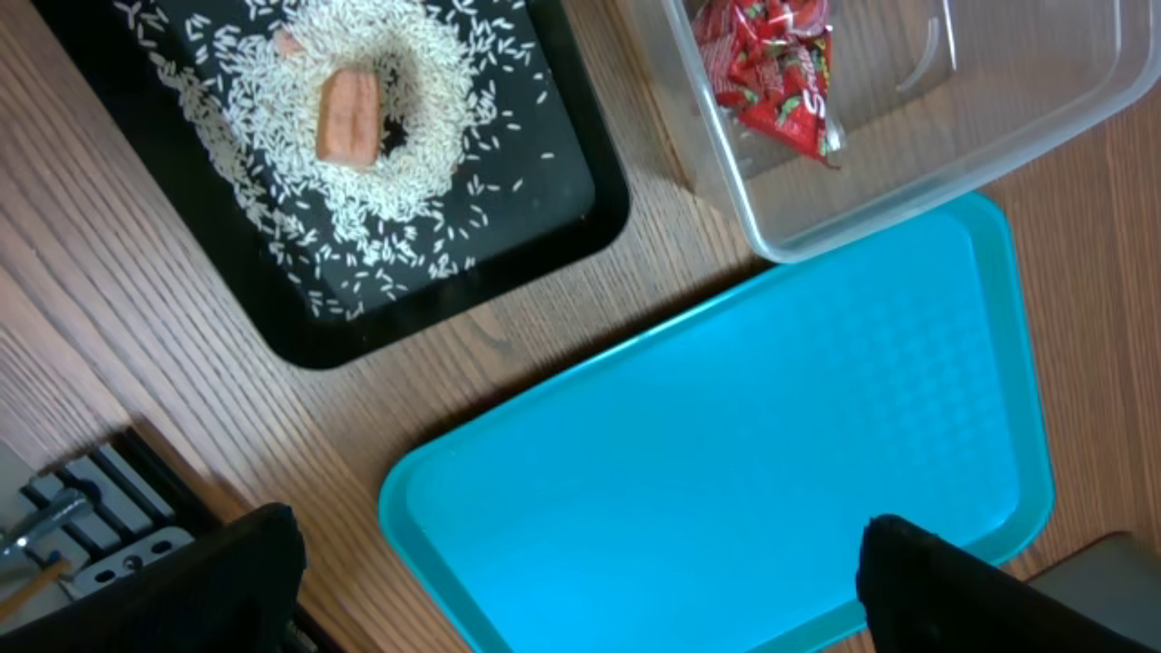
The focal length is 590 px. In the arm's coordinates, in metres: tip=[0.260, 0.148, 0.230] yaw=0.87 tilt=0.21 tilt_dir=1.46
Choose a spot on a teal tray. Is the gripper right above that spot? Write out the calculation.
Teal tray: pixel (635, 516)
Going straight down, the gripper lands at: (506, 244)
Error right in the picture ~ 0.080 m
Error up in the picture ~ -0.184 m
Picture right, in the arm's axes = (cos(yaw), sin(yaw)) = (cos(0.87), sin(0.87)) = (0.645, 0.764)
Picture up, in the arm's axes = (-sin(yaw), cos(yaw)) = (-0.764, 0.645)
Move = error right * picture right + error up * picture up = 0.080 * (0.645, 0.764) + (-0.184) * (-0.764, 0.645) = (0.192, -0.058) m
New position = tip + move = (0.260, 0.148) + (0.192, -0.058) = (0.452, 0.090) m
Length of the move = sqrt(0.192**2 + (-0.058)**2) = 0.201 m
Lined up (within 0.02 m)? 0.201 >= 0.02, so no
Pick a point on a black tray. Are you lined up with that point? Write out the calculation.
Black tray: pixel (550, 229)
Going straight down, the gripper lands at: (506, 244)
Error right in the picture ~ 0.024 m
Error up in the picture ~ 0.007 m
Picture right, in the arm's axes = (cos(yaw), sin(yaw)) = (cos(0.87), sin(0.87)) = (0.645, 0.764)
Picture up, in the arm's axes = (-sin(yaw), cos(yaw)) = (-0.764, 0.645)
Move = error right * picture right + error up * picture up = 0.024 * (0.645, 0.764) + 0.007 * (-0.764, 0.645) = (0.010, 0.023) m
New position = tip + move = (0.260, 0.148) + (0.010, 0.023) = (0.270, 0.171) m
Length of the move = sqrt(0.010**2 + 0.023**2) = 0.025 m
Lined up (within 0.02 m)? 0.025 >= 0.02, so no
